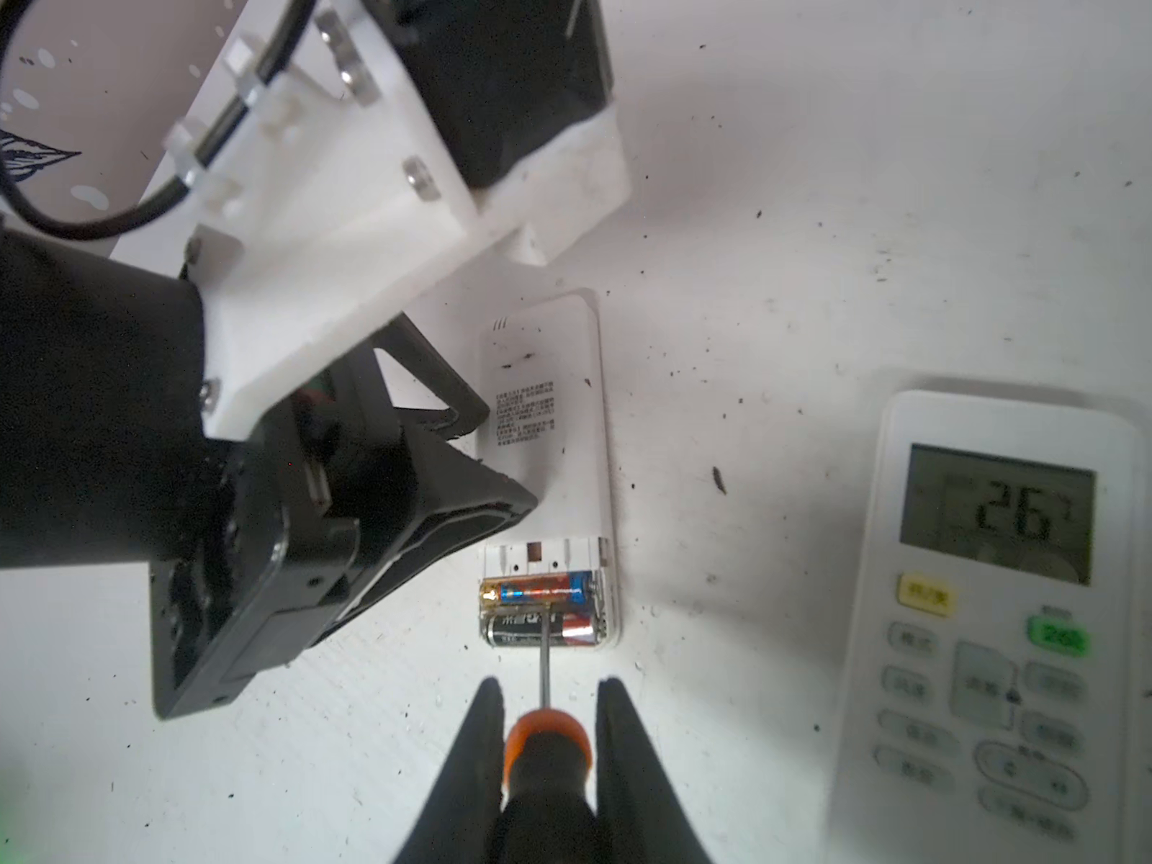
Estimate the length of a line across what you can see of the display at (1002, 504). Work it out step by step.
True size ≈ 2.6 cm
Edge pixels: (993, 564), (1009, 458)
Size in the image = √((1009 - 993)² + (564 - 458)²) = 107 px
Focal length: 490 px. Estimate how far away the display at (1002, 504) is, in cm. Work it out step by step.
Distance from the camera = focal length · true size / size in the image = 490 · 2.6 / 107 = 11.9 cm
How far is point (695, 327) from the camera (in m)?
0.189
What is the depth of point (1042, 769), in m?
0.109
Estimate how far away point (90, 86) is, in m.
0.451
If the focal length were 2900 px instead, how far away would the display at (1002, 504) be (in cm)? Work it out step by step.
Distance from the camera = focal length · true size / size in the image = 2900 · 2.6 / 107 = 70.5 cm
